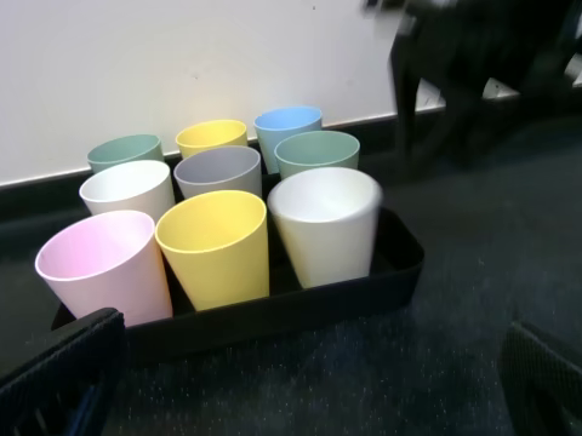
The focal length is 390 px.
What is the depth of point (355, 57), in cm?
48.3
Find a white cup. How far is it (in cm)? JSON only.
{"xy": [140, 175], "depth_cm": 38.6}
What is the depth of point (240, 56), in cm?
46.5
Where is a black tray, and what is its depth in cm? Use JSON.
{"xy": [296, 309], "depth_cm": 28.4}
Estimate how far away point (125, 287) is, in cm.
26.0
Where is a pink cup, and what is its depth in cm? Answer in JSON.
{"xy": [95, 279], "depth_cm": 24.6}
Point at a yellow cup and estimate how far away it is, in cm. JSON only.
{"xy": [210, 230], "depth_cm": 32.1}
